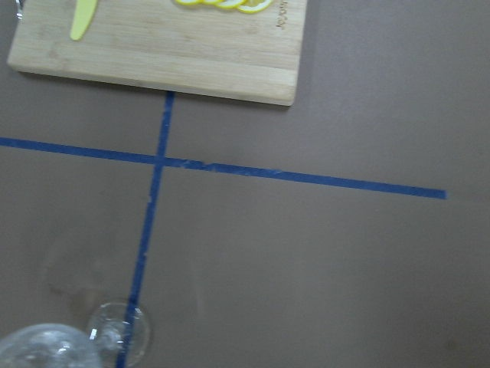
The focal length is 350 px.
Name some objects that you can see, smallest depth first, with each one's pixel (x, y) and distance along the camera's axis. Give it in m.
clear glass: [106, 327], 0.369 m
wooden cutting board: [165, 44], 0.405 m

